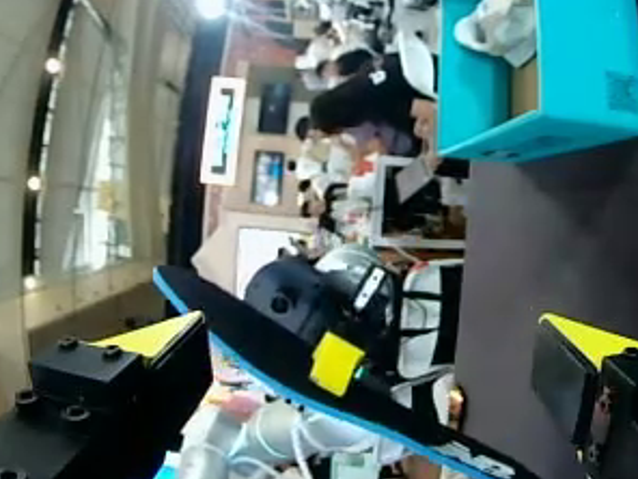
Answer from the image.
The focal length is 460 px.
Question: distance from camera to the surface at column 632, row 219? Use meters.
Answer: The camera is 0.408 m from the surface at column 632, row 219.

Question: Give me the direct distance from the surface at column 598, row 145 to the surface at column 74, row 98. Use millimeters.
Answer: Somewhere around 6849 mm.

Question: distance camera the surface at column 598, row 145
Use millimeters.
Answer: The depth is 471 mm.

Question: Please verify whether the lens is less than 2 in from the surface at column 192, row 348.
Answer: no

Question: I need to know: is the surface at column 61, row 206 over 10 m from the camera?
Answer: no

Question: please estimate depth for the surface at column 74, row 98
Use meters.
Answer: 5.746 m.

